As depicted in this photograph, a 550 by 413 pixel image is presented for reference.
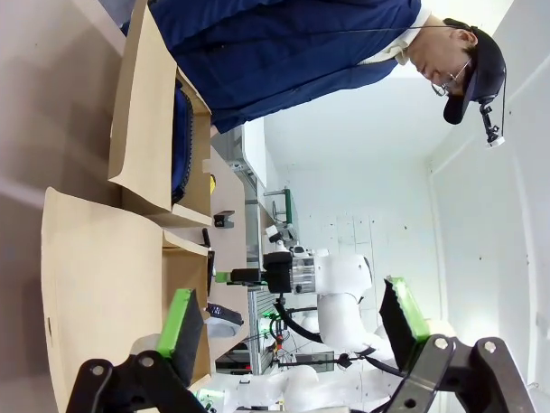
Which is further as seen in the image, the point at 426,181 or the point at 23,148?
the point at 426,181

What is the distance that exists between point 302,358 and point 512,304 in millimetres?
2014

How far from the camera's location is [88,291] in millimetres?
261

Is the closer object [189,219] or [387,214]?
[189,219]

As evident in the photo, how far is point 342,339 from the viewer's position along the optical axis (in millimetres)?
682

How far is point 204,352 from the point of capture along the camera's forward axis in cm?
54.6

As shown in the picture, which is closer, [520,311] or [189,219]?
[189,219]

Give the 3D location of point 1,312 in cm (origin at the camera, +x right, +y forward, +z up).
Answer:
(-26.1, 22.1, -10.0)

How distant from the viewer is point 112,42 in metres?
0.433

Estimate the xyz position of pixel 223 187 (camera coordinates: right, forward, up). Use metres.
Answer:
(-0.160, 1.010, 0.059)

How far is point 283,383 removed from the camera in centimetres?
94.3

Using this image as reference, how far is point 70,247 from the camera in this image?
0.250m

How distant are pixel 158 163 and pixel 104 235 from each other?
0.142 meters

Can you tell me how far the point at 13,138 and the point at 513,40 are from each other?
3.283 metres

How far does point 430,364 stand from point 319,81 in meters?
0.763

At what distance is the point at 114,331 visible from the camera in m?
0.284

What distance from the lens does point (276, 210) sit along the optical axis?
300.7 centimetres

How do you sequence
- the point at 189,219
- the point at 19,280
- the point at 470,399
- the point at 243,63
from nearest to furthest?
the point at 470,399
the point at 19,280
the point at 189,219
the point at 243,63

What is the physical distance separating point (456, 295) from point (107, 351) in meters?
4.049

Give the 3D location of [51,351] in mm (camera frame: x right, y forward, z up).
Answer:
(-177, 198, -114)

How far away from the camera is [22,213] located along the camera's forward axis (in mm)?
267

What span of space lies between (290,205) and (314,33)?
1859 mm

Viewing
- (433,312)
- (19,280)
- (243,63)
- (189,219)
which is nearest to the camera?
(19,280)
